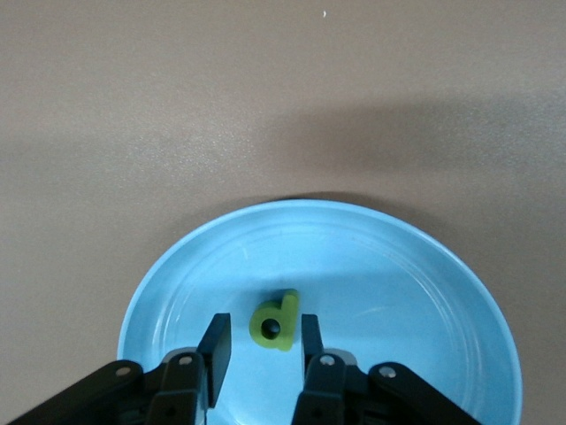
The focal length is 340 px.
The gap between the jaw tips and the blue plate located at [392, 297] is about 0.069 m.
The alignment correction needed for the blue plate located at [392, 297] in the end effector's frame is 0.064 m right and 0.020 m up.
